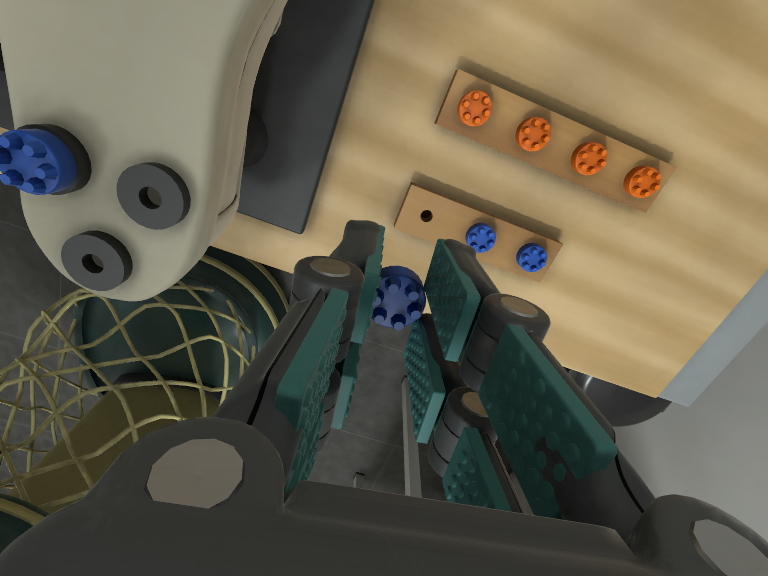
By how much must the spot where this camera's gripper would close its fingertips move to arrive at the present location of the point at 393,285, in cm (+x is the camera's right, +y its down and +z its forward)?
(-0.1, -1.1, 0.2)

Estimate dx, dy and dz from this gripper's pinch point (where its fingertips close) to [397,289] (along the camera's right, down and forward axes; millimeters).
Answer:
(1, -9, 3)

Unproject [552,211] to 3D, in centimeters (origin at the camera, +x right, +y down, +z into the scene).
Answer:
(13.4, -6.1, 30.7)

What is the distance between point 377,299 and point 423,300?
1.7cm

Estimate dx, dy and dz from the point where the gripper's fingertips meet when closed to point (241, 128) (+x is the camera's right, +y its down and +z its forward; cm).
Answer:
(-7.3, -8.8, 6.0)

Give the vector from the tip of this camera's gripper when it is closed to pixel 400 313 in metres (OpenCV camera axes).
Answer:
(0.002, -0.001, 0.012)

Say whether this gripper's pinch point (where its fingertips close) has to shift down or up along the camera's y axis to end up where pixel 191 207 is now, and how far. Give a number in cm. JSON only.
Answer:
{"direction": "up", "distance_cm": 4.2}

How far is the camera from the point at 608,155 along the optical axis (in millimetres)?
278

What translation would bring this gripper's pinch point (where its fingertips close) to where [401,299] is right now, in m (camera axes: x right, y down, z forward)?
(0.002, -0.006, 0.009)

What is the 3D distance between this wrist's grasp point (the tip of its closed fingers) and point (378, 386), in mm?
1261

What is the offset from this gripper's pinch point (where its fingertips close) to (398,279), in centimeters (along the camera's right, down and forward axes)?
(0.1, -1.3, 0.5)

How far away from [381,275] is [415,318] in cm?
1.9

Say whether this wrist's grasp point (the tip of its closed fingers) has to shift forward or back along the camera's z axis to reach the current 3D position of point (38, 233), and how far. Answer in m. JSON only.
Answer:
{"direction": "forward", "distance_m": 0.032}

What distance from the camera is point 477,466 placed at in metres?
0.086

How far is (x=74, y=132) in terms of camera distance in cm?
14.4

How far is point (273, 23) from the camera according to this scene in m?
0.173

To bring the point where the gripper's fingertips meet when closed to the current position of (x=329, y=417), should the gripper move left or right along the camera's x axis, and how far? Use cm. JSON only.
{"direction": "left", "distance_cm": 1.8}

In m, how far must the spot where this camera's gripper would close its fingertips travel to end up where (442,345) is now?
0.028

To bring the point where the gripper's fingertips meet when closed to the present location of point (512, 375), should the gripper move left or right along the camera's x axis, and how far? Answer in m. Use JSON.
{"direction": "right", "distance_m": 0.022}

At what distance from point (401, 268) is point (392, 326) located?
2.2cm
